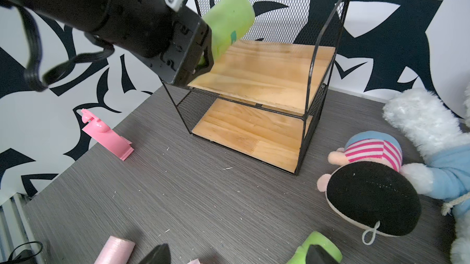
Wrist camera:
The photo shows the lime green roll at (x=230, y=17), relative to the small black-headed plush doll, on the left.
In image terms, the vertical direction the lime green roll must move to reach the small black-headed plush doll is down.
